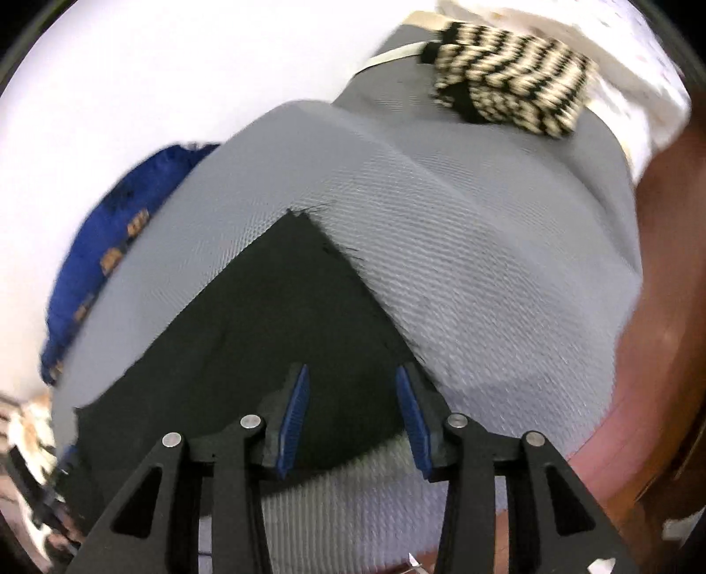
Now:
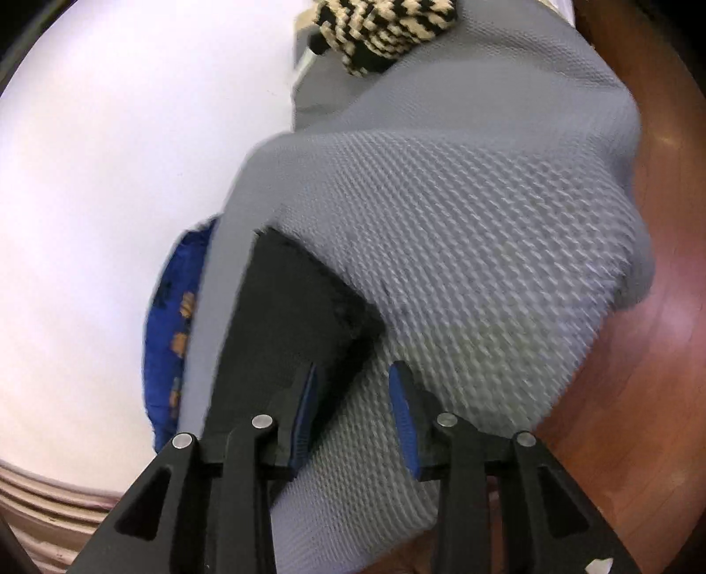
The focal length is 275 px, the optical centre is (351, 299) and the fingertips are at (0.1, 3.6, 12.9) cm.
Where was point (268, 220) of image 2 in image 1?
[301, 201]
